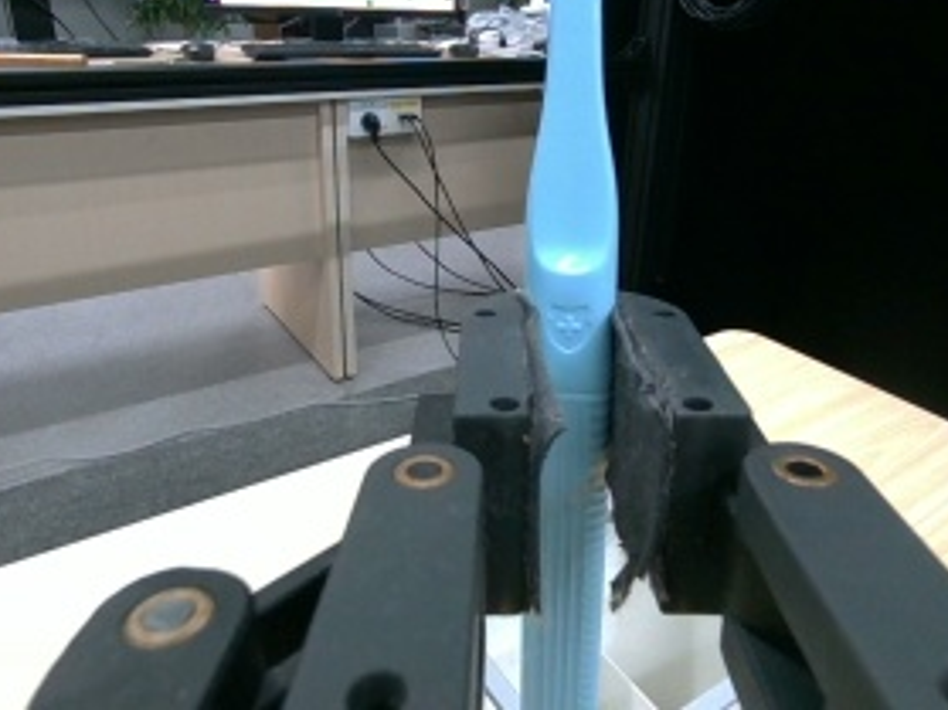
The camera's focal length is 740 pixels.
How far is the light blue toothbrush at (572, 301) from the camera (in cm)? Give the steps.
Real span: about 1.1 cm
Edge pixels: (533, 301), (614, 303)
Span in the image = sqrt((614 - 533)^2 + (303 - 301)^2) = 81 px
Distance = focal length * real span / span in the image = 740 * 1.1 / 81 = 10.0 cm
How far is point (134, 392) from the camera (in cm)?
176.9
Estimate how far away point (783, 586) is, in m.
0.06
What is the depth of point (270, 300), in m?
2.14
